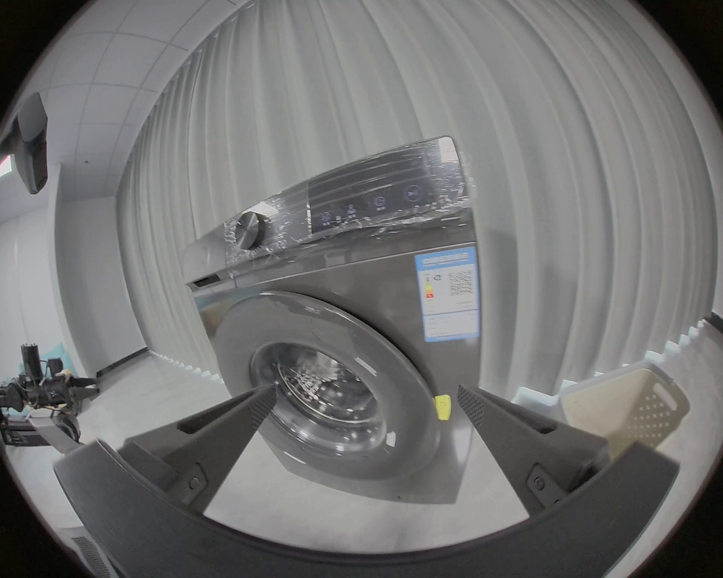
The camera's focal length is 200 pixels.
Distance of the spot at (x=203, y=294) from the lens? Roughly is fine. 37 centimeters
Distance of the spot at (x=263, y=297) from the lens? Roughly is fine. 30 centimeters
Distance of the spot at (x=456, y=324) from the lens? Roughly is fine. 22 centimeters
